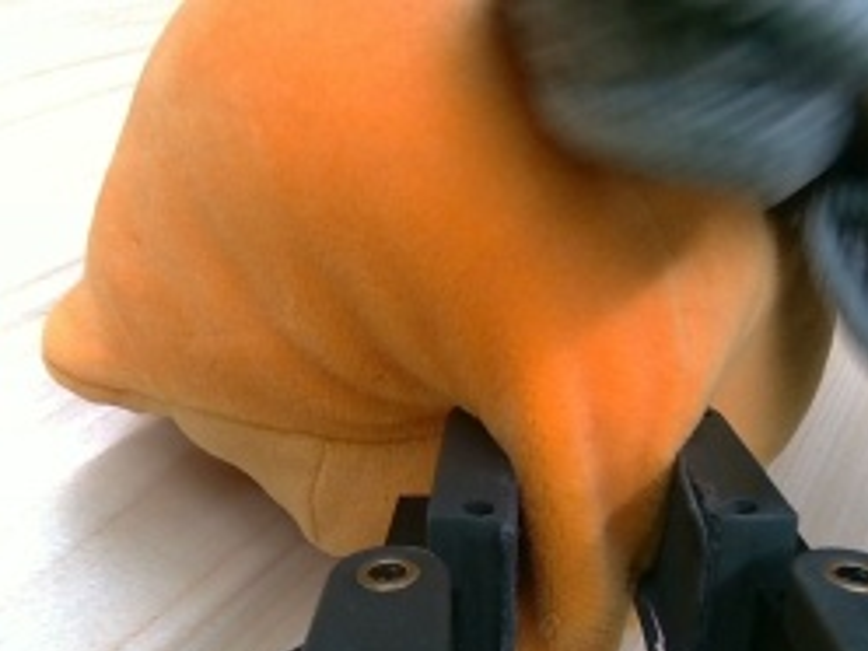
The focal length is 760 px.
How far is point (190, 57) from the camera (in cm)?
8.2
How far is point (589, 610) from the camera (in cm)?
8.7
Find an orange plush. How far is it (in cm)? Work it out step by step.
Location: (372, 267)
Edge pixels: (136, 103), (675, 449)
Apparent span = √((675 - 136)² + (449 - 103)²) = 640 px
Physical span ≈ 7.5 cm
Distance from the camera = focal length × physical span / apparent span = 760 × 7.5 / 640 = 8.9 cm
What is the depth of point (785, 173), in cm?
8.7
